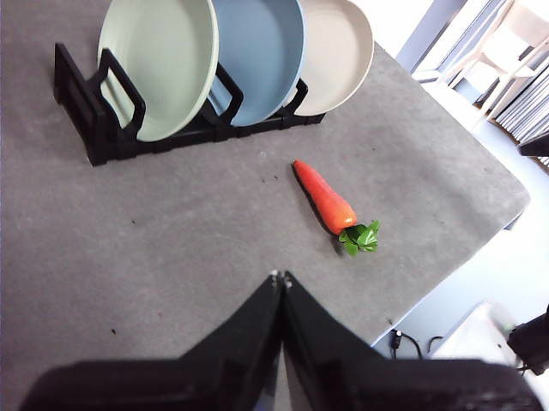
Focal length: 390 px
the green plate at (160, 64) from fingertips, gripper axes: 146 mm to the left / 67 mm up / 391 mm forward.
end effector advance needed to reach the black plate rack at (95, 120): 298 mm.
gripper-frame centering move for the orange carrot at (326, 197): 64 mm to the right / 108 mm down.
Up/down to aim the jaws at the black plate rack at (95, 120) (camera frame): Up.
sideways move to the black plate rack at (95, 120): 192 mm to the left.
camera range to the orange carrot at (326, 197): 548 mm.
